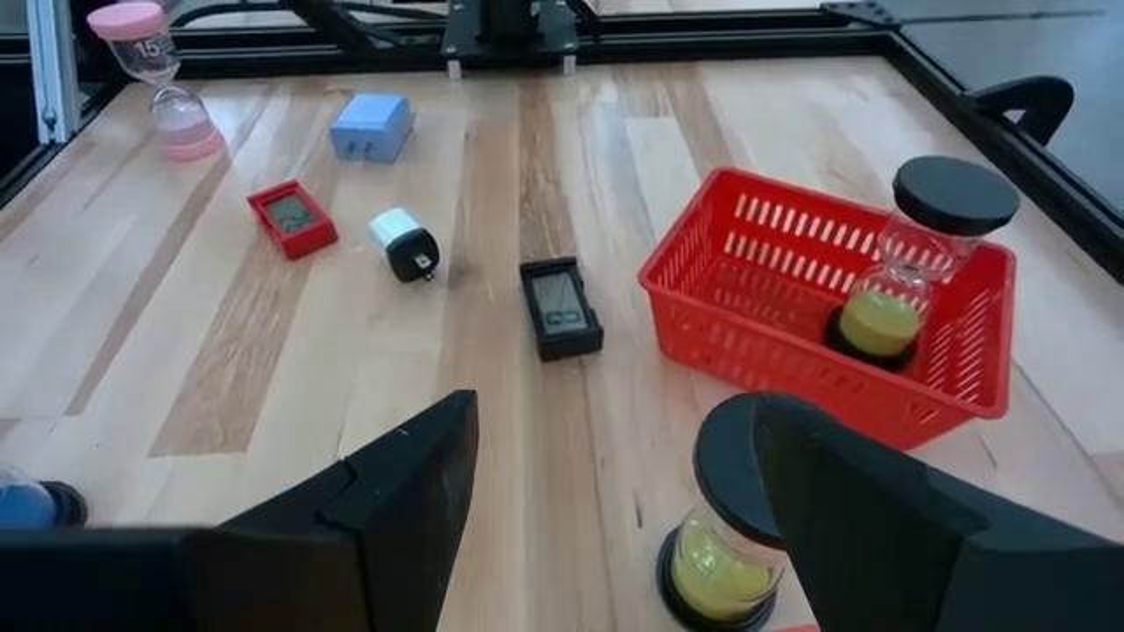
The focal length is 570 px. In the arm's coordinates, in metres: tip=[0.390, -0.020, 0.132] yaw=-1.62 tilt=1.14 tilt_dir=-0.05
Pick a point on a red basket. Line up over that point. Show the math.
Red basket: at (792, 280)
Where the gripper would land: below the picture
Gap right in the picture ≈ 0.126 m
Gap up in the picture ≈ 0.189 m
Picture right, in the arm's axes = (cos(yaw), sin(yaw)) = (cos(-1.62), sin(-1.62)) = (-0.049, -0.999)
Picture up, in the arm's axes = (-sin(yaw), cos(yaw)) = (0.999, -0.049)
Move = gap right × picture right + gap up × picture up = 0.126 × (-0.049, -0.999) + 0.189 × (0.999, -0.049) = (0.183, -0.135) m
Goal = tip + move = (0.390, -0.020) + (0.183, -0.135) = (0.573, -0.155) m
Length of the move = √(0.183² + (-0.135)²) = 0.227 m
Lined up already (within 0.02 m)? 0.227 ≥ 0.02, so no
